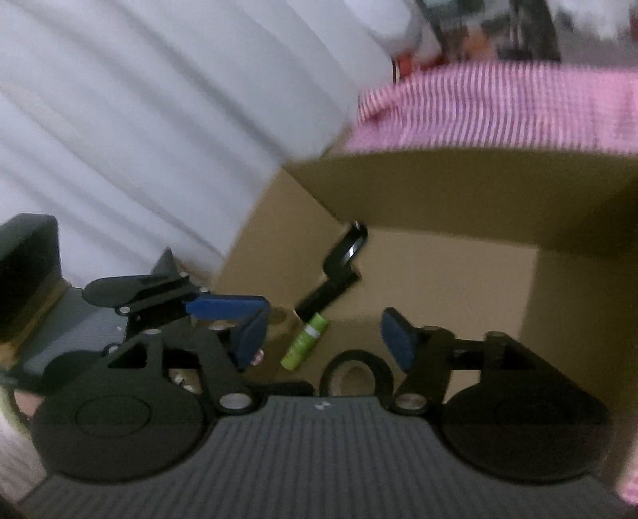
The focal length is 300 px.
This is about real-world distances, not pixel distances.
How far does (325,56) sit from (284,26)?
9.85 inches

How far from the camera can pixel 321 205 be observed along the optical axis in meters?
0.309

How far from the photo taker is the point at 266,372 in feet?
0.956

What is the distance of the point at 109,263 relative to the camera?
2.758 ft

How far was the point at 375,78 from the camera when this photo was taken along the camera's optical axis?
1.216 meters

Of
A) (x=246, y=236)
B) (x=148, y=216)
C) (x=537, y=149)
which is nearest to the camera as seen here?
(x=537, y=149)

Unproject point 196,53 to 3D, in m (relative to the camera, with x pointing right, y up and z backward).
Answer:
(-0.491, 0.752, -0.878)

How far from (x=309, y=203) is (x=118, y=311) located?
0.205m

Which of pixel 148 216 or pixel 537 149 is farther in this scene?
pixel 148 216

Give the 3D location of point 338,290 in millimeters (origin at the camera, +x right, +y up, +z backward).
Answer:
(14, -39, -287)

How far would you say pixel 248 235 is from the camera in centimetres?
25.6

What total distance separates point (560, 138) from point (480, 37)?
0.792 metres

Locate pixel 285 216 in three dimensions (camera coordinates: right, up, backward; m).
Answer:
(-0.037, 0.032, -0.280)

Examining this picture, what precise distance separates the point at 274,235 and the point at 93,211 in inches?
35.16

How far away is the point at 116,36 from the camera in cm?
65.3

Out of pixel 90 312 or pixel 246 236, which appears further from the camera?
pixel 246 236

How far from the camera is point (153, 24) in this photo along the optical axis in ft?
2.374

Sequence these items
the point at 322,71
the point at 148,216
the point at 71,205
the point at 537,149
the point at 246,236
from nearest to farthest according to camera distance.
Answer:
the point at 537,149
the point at 246,236
the point at 71,205
the point at 148,216
the point at 322,71

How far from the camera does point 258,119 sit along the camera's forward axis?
3.707 feet

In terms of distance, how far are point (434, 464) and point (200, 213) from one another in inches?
45.12

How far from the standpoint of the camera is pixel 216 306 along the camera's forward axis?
21.7cm

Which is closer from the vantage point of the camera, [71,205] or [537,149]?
[537,149]

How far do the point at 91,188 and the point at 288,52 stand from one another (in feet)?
3.157
